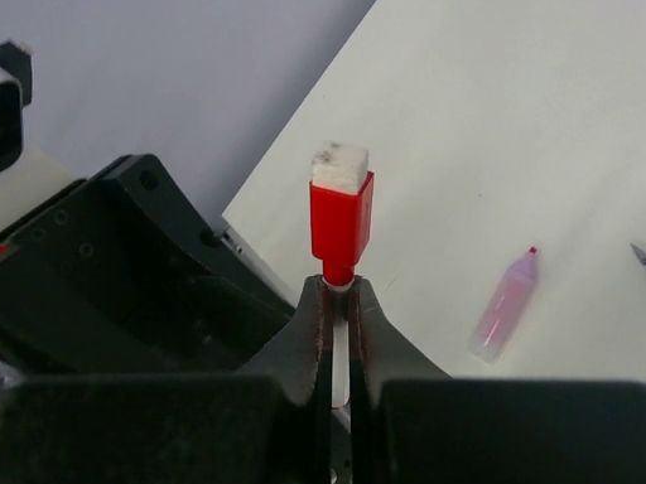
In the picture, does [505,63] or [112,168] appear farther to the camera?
[505,63]

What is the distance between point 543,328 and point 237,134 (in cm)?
47.0

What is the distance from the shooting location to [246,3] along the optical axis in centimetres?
59.7

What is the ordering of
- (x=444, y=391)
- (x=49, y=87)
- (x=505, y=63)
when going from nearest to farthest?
1. (x=444, y=391)
2. (x=505, y=63)
3. (x=49, y=87)

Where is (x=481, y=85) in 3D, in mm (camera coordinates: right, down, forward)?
(165, -163, 501)

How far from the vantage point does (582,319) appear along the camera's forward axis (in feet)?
1.225

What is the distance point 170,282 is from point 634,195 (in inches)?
14.11

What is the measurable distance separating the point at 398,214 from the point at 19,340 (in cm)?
40.0

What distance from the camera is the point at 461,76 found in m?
0.520

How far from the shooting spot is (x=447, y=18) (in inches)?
22.05

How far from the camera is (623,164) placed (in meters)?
0.391

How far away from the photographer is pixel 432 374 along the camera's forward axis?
0.252 feet

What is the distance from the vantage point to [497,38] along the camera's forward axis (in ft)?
1.667

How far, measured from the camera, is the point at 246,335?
0.206 metres

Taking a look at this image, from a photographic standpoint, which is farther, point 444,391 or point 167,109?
point 167,109

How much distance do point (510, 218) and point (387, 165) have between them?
0.156 metres

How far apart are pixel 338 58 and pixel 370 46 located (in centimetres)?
4.9

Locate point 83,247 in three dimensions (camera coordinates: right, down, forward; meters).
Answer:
(-0.087, 0.002, 0.184)

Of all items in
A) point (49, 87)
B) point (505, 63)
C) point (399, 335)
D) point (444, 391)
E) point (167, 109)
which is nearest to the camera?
point (444, 391)

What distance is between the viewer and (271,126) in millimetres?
707

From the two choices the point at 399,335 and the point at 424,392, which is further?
the point at 399,335

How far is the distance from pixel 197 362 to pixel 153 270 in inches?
1.67

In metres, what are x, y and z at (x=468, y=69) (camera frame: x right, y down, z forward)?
(0.157, -0.185, 0.518)
